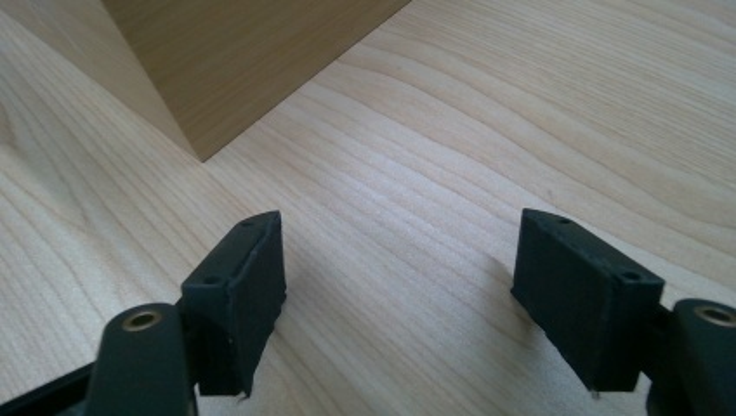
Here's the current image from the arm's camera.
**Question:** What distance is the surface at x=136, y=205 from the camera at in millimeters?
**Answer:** 119

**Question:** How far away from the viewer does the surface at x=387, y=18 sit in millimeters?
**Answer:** 167

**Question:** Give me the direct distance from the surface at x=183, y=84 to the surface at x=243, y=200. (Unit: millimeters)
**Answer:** 38

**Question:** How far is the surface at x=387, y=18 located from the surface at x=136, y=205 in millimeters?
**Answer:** 127

